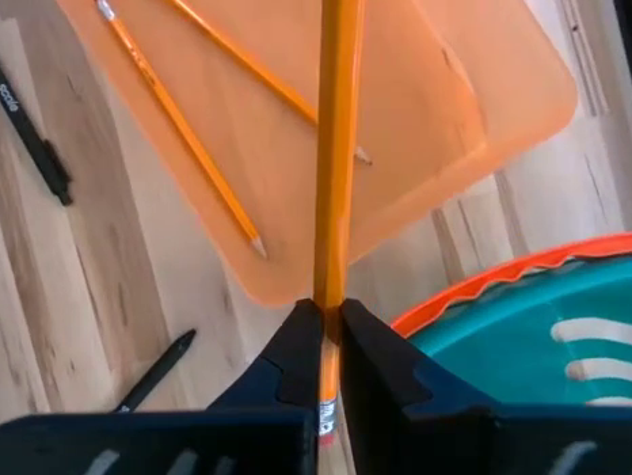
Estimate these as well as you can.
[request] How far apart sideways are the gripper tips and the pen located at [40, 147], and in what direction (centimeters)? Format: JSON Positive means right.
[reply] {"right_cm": -16.3}
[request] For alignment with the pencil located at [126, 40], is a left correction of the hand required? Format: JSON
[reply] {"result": true}
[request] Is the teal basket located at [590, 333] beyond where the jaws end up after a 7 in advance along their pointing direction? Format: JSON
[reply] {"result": false}
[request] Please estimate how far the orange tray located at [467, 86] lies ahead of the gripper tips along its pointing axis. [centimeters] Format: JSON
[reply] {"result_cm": 18.3}
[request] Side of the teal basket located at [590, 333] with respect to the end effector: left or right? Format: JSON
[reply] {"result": "right"}
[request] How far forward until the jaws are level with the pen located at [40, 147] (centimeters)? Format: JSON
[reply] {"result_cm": 17.3}
